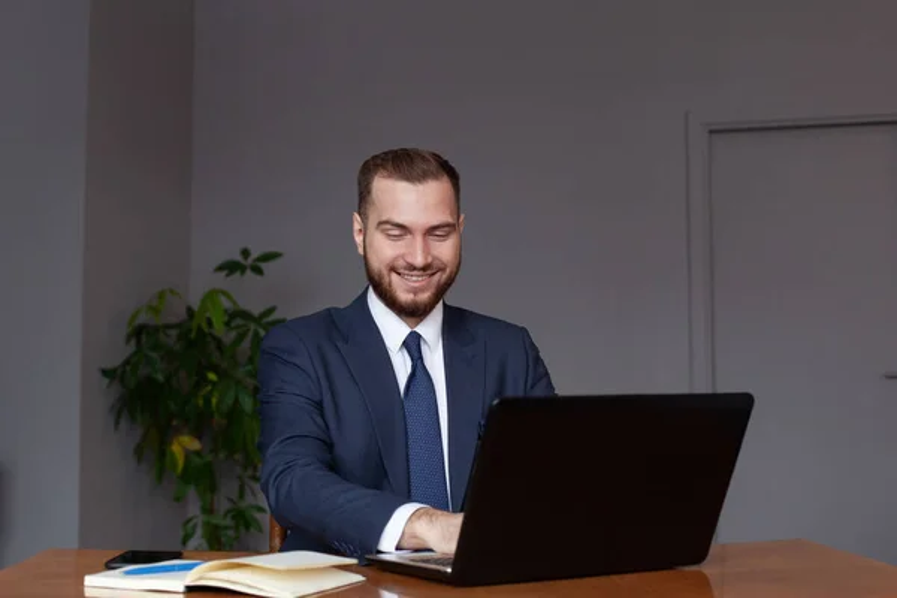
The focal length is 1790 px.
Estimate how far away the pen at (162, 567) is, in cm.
210.1
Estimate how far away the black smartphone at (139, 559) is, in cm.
221.5
